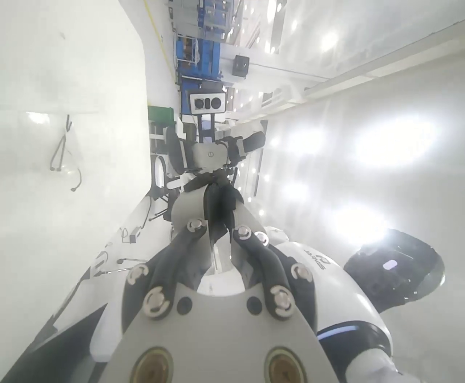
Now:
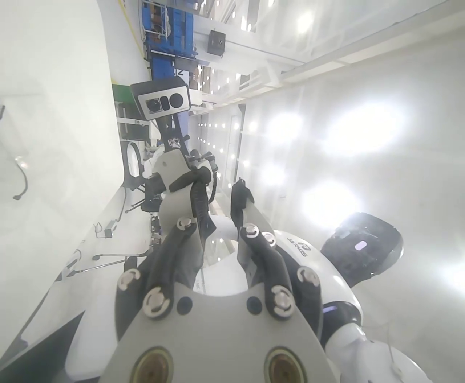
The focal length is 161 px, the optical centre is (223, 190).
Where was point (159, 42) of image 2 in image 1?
[189, 69]
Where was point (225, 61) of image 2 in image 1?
[248, 82]
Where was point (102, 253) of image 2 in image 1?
[125, 257]
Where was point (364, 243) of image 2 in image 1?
[394, 263]
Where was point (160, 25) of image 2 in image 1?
[191, 54]
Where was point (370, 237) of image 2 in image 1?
[401, 256]
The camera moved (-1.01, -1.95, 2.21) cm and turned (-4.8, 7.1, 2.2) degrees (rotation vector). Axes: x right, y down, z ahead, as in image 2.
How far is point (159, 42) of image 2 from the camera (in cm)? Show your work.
In image 1: (189, 69)
Lens distortion: small
Without the rotation = (189, 69) rotated by (4.8, -7.1, -2.2) degrees = (159, 43)
Parallax in y = 43 - 42 = 1 px, too small to triangulate
Depth ≈ 418.3 cm
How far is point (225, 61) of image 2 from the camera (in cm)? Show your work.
In image 1: (248, 82)
Lens distortion: small
Without the rotation = (248, 82) rotated by (4.8, -7.1, -2.2) degrees = (224, 62)
Parallax in x = 224 - 225 = -1 px, too small to triangulate
Depth ≈ 395.8 cm
